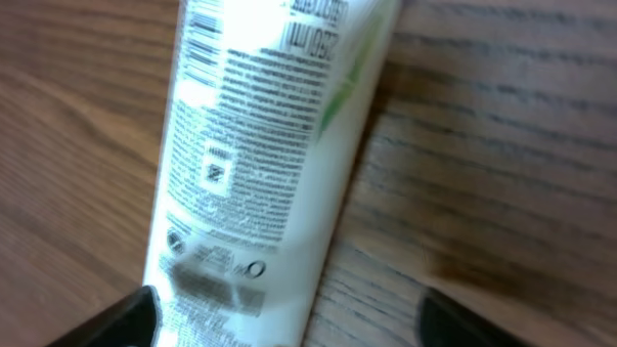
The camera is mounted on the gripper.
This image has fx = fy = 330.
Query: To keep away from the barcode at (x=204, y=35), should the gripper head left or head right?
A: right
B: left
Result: A
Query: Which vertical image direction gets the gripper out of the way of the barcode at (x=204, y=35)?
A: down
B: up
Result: A
